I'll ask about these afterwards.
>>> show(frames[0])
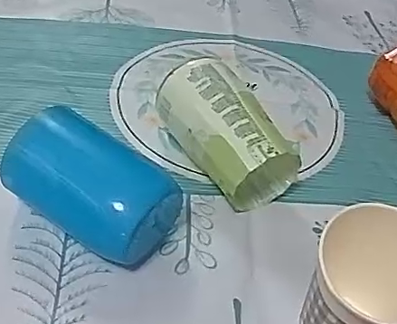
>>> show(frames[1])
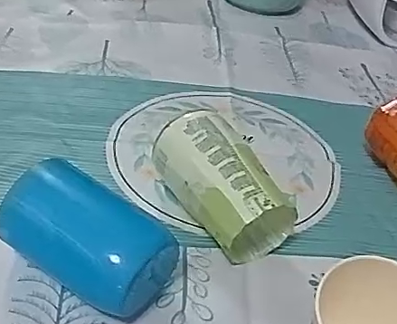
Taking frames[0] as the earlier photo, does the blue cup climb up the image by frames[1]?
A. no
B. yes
A

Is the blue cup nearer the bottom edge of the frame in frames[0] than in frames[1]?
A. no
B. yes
A

